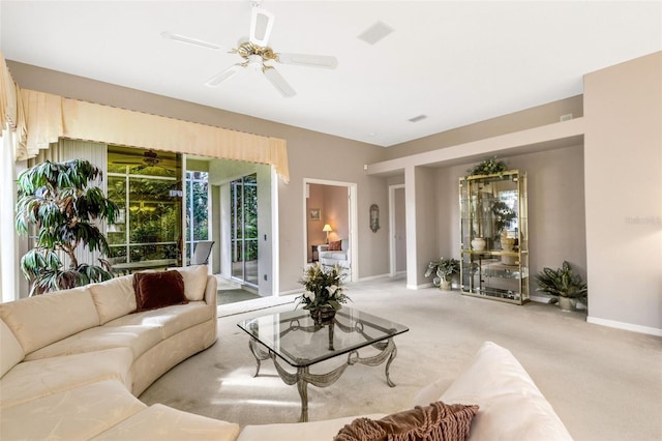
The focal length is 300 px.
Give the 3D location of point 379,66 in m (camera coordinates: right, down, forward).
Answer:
(0.56, -1.79, 3.46)

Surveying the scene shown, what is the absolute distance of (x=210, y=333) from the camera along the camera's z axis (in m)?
3.10

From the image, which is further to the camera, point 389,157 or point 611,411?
point 389,157

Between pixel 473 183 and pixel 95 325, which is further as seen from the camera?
pixel 473 183

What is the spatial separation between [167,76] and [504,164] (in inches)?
205

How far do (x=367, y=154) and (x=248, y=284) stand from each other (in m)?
3.87

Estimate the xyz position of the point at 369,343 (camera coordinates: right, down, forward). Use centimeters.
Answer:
(28, 90, 217)

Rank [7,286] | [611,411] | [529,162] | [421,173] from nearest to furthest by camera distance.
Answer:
[611,411], [7,286], [529,162], [421,173]

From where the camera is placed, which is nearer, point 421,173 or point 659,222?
point 659,222

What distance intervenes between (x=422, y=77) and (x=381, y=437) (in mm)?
3927

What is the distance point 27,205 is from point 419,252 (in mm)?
5550

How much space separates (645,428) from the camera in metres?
1.83

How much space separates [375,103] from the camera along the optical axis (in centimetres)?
452

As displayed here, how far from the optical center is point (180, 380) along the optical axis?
2457 mm

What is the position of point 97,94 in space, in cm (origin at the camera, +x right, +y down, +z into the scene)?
(-295, -159, 375)

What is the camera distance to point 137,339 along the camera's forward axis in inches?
88.4

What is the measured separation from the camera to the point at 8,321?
6.60 feet

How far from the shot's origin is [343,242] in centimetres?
793

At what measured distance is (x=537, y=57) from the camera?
331cm

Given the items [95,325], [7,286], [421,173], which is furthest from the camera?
[421,173]

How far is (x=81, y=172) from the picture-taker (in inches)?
114

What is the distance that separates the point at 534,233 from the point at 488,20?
3595 millimetres

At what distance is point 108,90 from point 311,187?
6.52 m
